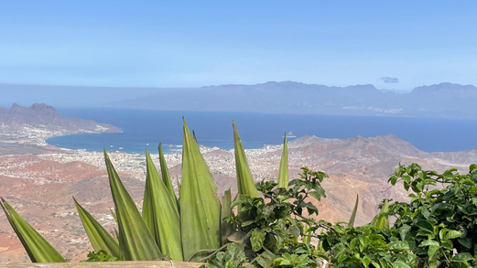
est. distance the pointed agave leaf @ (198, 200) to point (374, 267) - 57 centimeters
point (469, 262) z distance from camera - 135 centimeters
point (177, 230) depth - 147 centimeters
